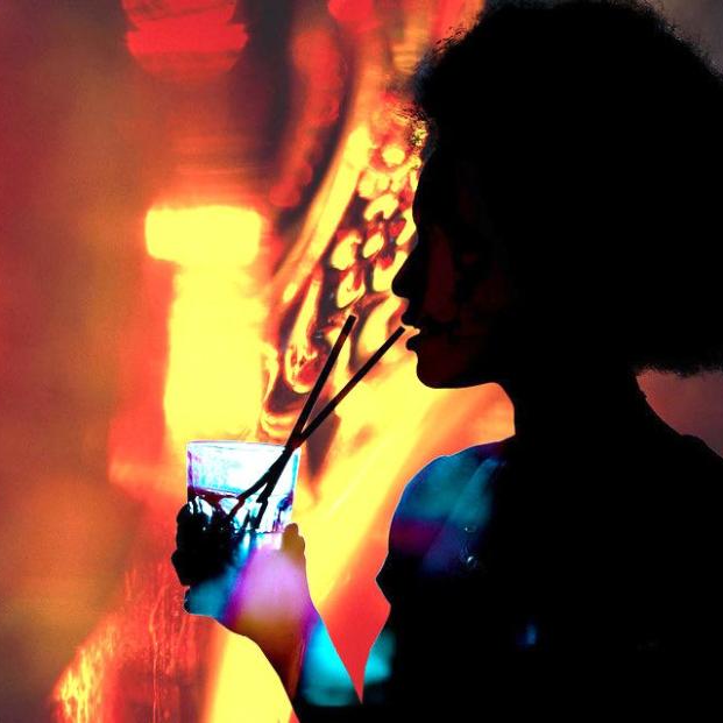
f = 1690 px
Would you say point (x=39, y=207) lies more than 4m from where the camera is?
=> No
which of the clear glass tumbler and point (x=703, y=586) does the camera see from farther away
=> clear glass tumbler
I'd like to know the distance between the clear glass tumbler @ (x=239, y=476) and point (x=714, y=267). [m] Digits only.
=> 0.4
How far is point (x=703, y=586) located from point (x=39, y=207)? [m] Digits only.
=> 1.1
